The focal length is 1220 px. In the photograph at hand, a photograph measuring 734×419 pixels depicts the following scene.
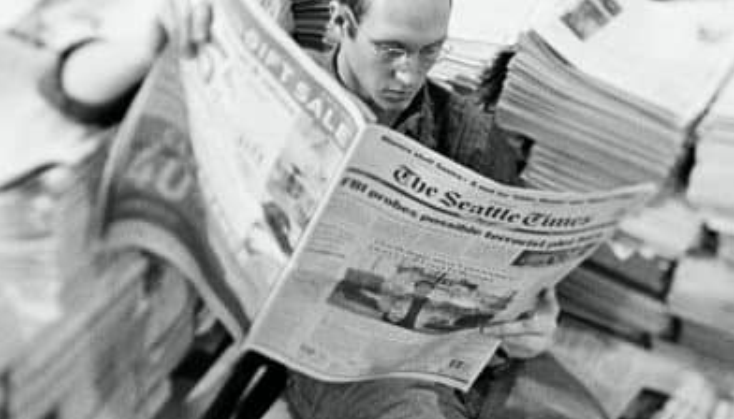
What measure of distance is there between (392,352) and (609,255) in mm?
780

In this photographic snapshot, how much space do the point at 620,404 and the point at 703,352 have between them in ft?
0.69

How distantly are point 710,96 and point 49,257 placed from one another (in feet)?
3.92

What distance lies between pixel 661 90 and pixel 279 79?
937 millimetres

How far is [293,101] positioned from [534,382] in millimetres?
748

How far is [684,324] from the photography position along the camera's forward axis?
7.13 feet

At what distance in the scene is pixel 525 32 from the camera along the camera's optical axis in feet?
6.50

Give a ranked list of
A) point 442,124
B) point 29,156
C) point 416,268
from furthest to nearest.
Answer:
point 442,124 → point 416,268 → point 29,156

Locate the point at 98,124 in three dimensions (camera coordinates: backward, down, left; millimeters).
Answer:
(-1264, -90, 282)

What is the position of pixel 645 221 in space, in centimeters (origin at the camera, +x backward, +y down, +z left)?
(-207, 2, -45)

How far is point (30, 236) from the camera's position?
117 centimetres

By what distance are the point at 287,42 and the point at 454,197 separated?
0.93 feet

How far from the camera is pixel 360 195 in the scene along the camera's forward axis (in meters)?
1.28

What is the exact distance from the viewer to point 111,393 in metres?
1.36

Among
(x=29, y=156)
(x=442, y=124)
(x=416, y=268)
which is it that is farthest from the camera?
(x=442, y=124)

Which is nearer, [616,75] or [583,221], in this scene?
[583,221]

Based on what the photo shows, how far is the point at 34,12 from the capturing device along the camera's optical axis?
51.6 inches

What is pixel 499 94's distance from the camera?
6.82ft

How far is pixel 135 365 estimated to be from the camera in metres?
1.41

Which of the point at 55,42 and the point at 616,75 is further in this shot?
the point at 616,75

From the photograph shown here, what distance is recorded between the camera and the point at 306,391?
5.71ft

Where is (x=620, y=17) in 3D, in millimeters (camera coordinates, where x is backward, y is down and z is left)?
(-2096, -320, -419)

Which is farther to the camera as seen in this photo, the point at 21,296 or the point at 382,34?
the point at 382,34
